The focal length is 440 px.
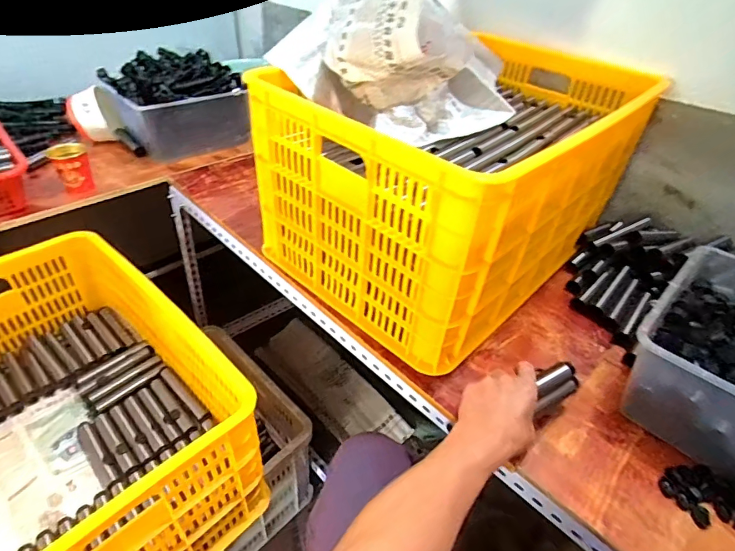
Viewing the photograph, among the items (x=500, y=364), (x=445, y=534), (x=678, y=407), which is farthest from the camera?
(x=500, y=364)

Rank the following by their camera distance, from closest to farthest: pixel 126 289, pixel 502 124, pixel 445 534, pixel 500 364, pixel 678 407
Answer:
1. pixel 445 534
2. pixel 678 407
3. pixel 500 364
4. pixel 502 124
5. pixel 126 289

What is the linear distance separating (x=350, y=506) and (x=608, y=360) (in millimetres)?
434

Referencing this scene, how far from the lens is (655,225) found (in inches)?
34.19

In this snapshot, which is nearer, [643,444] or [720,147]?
[643,444]

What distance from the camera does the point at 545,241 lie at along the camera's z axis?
648 millimetres

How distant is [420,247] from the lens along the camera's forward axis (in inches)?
20.44

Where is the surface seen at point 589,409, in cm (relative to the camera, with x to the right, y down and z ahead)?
(29.9, 18.1, 59.4)

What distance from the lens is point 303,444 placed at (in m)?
0.895

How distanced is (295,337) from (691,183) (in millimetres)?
1093

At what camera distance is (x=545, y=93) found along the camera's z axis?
84.9 centimetres

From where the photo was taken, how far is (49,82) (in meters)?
1.199

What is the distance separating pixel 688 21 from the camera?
65.3 cm

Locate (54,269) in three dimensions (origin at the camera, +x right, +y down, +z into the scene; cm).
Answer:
(-62.7, -1.2, 88.4)

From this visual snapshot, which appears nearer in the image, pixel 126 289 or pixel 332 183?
pixel 332 183

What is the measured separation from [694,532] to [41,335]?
3.735 ft

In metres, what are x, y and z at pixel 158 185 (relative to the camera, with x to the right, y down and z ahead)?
(-0.473, -0.204, 0.996)

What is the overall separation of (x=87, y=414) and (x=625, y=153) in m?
1.068

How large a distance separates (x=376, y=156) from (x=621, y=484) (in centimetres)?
47.9

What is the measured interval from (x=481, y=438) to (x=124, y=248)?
986 millimetres

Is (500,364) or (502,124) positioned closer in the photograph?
(500,364)

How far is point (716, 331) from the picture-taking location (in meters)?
0.604

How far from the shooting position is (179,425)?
2.595ft
